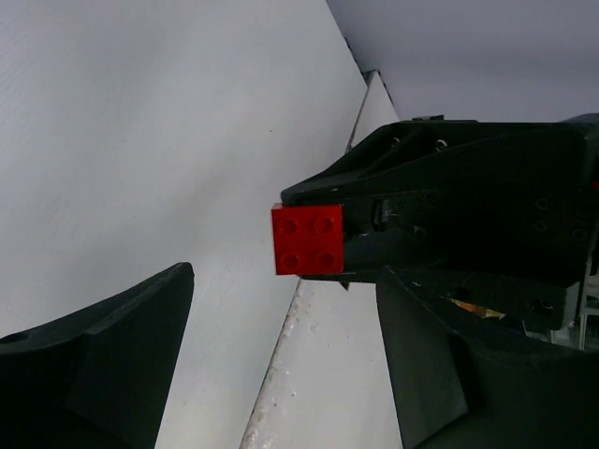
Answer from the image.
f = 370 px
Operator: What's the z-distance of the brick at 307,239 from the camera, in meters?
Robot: 0.164
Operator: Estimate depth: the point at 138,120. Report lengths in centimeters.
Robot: 31.1
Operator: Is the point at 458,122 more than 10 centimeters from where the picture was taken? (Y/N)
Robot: Y.
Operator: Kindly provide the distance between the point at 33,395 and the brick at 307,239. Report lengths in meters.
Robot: 0.116
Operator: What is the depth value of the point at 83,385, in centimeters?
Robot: 7.5
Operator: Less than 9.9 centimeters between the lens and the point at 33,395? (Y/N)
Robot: Y.
